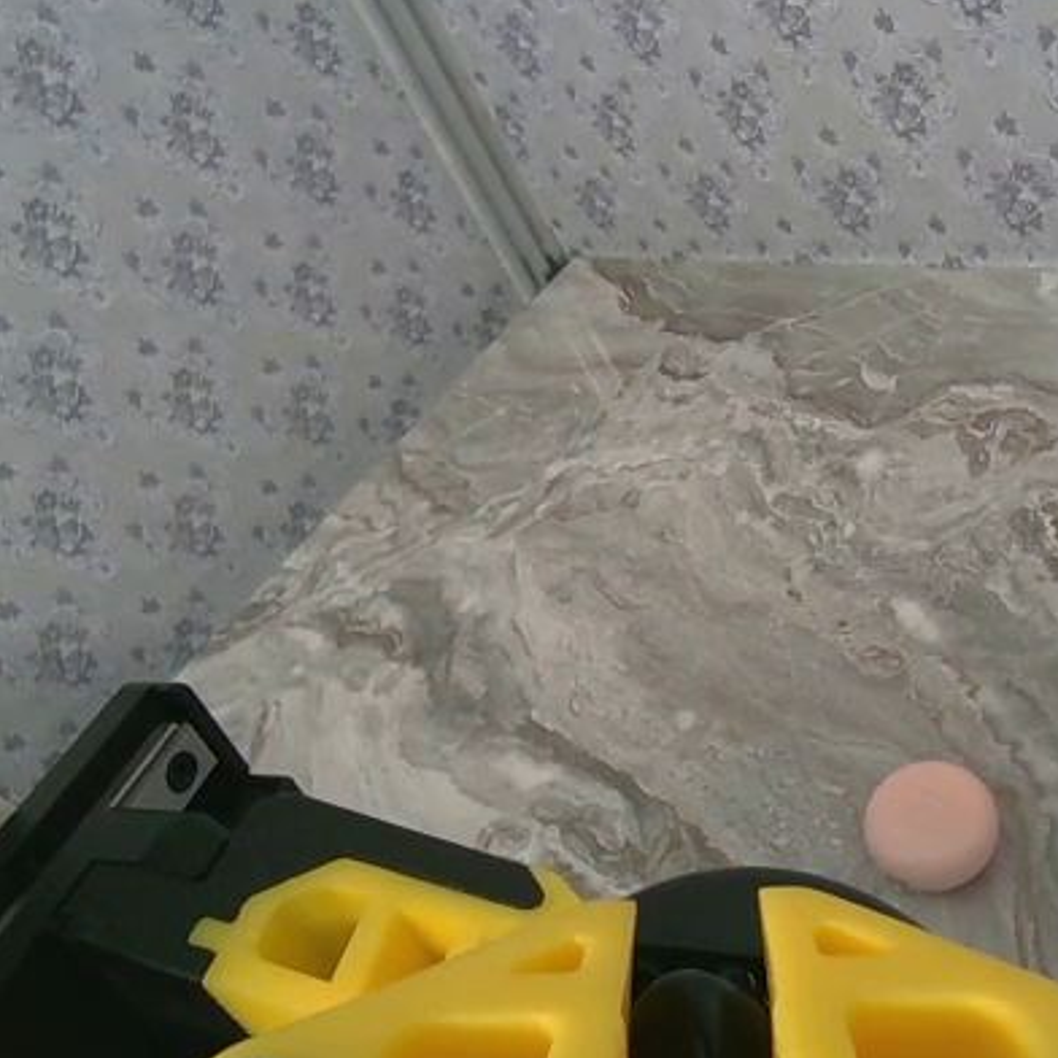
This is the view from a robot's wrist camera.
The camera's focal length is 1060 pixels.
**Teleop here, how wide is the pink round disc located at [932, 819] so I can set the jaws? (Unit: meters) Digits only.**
0.048

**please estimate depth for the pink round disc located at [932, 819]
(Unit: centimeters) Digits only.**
38.5

